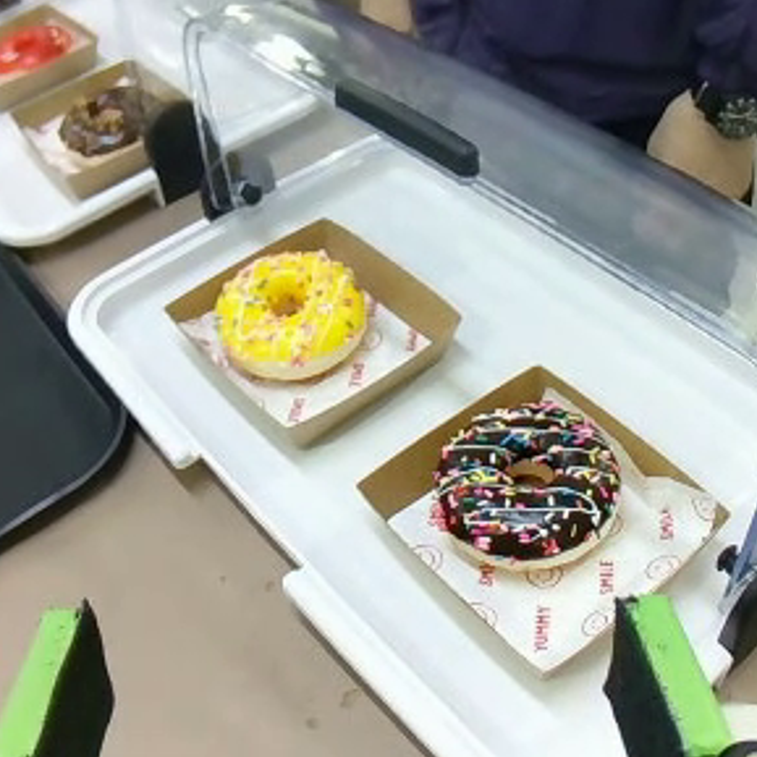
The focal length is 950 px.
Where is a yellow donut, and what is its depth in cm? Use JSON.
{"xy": [292, 315], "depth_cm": 56.5}
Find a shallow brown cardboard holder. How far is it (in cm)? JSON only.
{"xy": [402, 292], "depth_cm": 59.0}
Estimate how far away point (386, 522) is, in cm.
47.3
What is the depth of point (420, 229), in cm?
66.7
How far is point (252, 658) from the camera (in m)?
0.442
